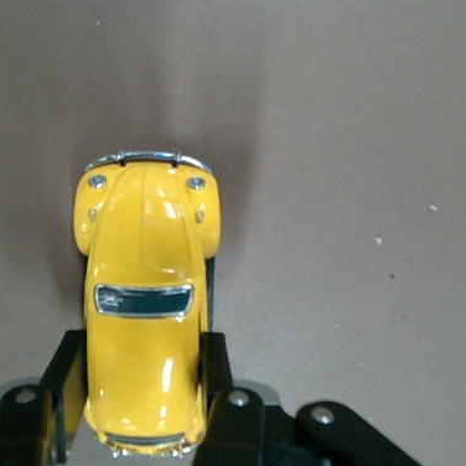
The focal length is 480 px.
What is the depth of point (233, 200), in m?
0.167
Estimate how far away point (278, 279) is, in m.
0.174
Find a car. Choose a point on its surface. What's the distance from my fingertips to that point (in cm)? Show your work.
Where the fingertips would meet: pixel (147, 359), depth ~ 16.4 cm
Car: pixel (141, 314), depth ~ 13.6 cm
Forward = object depth - fingertip depth = 13.6 - 16.4 = -2.8 cm
Right of the fingertips ~ 0.0 cm
Down from the fingertips ~ -2.3 cm
Straight-line distance = sqrt(forward**2 + right**2 + down**2) = sqrt((-2.8)**2 + 0.0**2 + (-2.3)**2) = 3.6 cm
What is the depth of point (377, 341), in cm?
18.1
